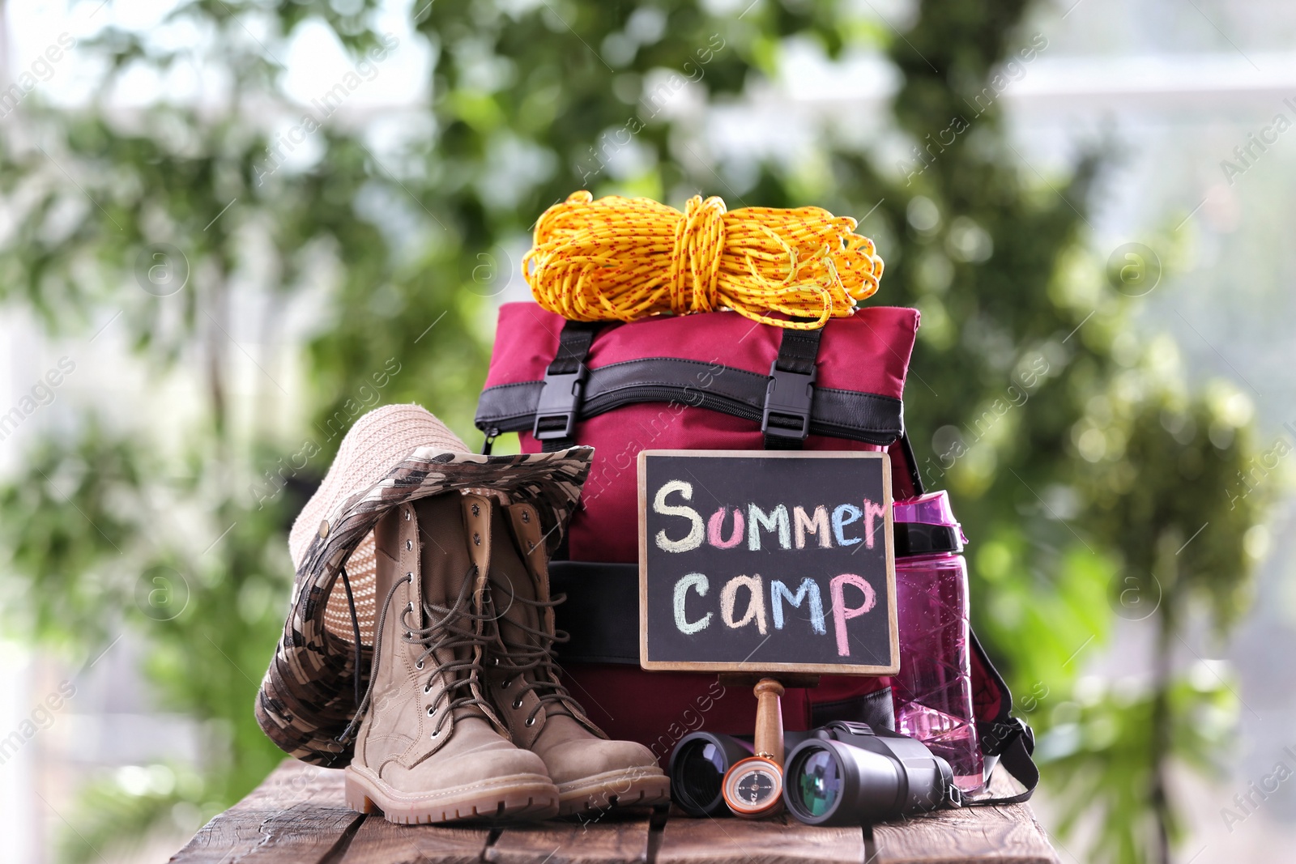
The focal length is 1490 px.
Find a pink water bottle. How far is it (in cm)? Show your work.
Position in the image: (936, 636)
Edge pixels: (920, 496), (962, 789)
Size in the image = √((962 − 920)² + (789 − 496)²) = 296 px
Real size ≈ 22.2 cm
Depth = focal length × real size / size in the image = 1490 × 22.2 / 296 = 111.8 cm
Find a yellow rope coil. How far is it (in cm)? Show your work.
Position in the image: (699, 261)
Edge pixels: (525, 257), (880, 267)
Size in the image = √((880 − 525)² + (267 − 257)²) = 355 px
Real size ≈ 27.0 cm
Depth = focal length × real size / size in the image = 1490 × 27.0 / 355 = 113.3 cm
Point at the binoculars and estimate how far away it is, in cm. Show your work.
Position in the image: (823, 775)
Edge pixels: (671, 770), (952, 780)
Size in the image = √((952 − 671)² + (780 − 770)²) = 281 px
Real size ≈ 18.6 cm
Depth = focal length × real size / size in the image = 1490 × 18.6 / 281 = 98.6 cm
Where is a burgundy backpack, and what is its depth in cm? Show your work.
Position in the image: (701, 412)
Edge pixels: (616, 323), (822, 723)
Size in the image = √((822 − 616)² + (723 − 323)²) = 450 px
Real size ≈ 33.6 cm
Depth = focal length × real size / size in the image = 1490 × 33.6 / 450 = 111.3 cm
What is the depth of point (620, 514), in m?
1.125
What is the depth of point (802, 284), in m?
1.097
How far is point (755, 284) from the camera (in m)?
1.113
